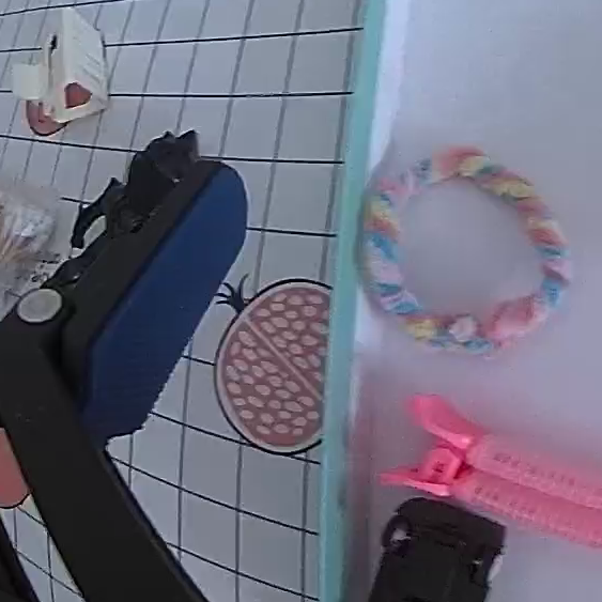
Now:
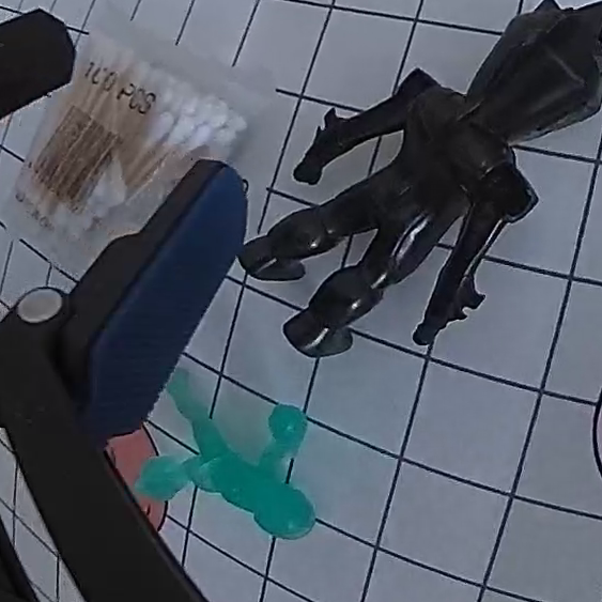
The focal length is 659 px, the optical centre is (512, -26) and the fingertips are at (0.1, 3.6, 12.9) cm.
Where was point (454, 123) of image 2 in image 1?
[117, 204]
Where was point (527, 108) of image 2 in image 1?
[151, 194]
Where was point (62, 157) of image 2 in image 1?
out of view
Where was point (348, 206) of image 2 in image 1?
[87, 256]
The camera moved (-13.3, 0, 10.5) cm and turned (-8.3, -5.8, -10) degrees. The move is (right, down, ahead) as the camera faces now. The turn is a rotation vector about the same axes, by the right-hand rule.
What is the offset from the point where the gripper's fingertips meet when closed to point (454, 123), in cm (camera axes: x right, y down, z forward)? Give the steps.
In image 1: (117, 204)
Lens distortion: too large to triangulate
Depth ≈ 13.8 cm
Right of the camera = (x - centre x) · depth / focal length = (454 - 512) · 13.8 / 659 = -1.2 cm
Down from the camera = (y - centre y) · depth / focal length = (123 - (-26)) · 13.8 / 659 = 3.1 cm
Offset = (right, down, depth) - fingertips = (-1.2, 3.1, 13.8) - (0.1, 3.6, 12.9) = (-1.3, -0.5, 0.9) cm
Between the fingers? maybe
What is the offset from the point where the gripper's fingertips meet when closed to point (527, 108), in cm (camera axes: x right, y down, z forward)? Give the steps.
In image 1: (151, 194)
Lens distortion: too large to triangulate
Depth ≈ 14.1 cm
Right of the camera = (x - centre x) · depth / focal length = (527 - 512) · 14.1 / 659 = 0.3 cm
Down from the camera = (y - centre y) · depth / focal length = (108 - (-26)) · 14.1 / 659 = 2.9 cm
Offset = (right, down, depth) - fingertips = (0.3, 2.9, 14.1) - (0.1, 3.6, 12.9) = (0.2, -0.7, 1.2) cm
Between the fingers? maybe
